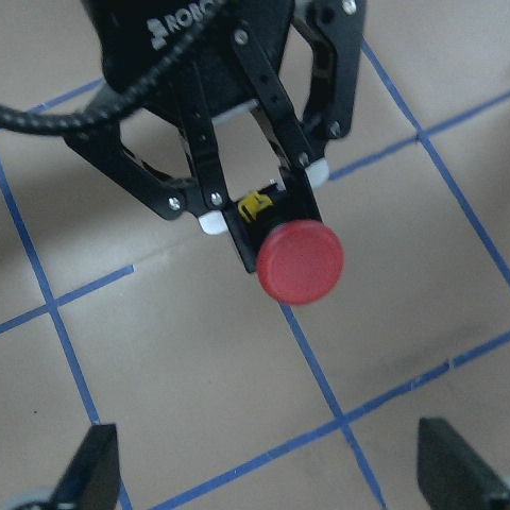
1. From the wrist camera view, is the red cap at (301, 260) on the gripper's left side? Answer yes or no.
No.
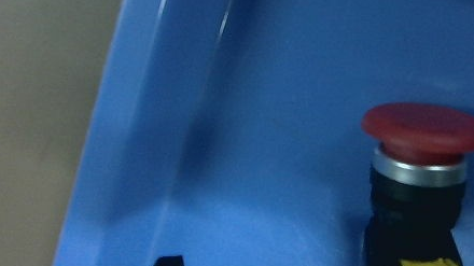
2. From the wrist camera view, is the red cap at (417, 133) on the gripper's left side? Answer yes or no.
No.
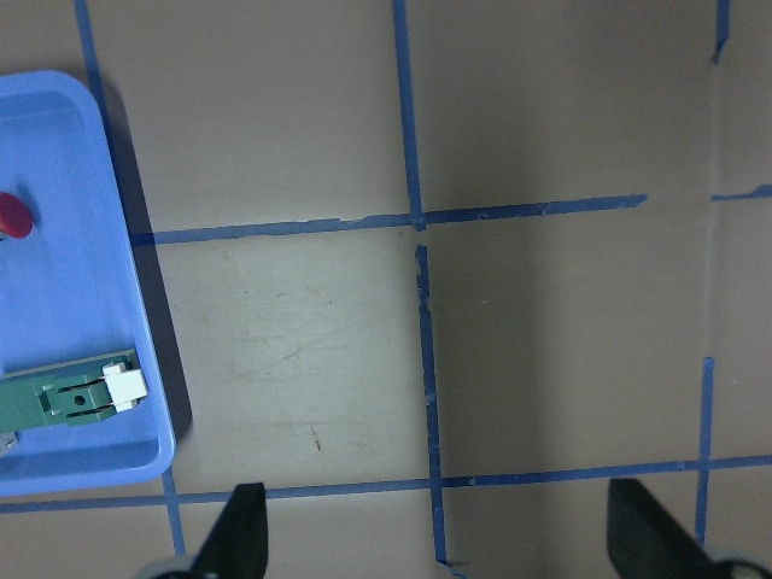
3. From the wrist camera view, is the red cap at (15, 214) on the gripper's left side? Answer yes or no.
Yes.
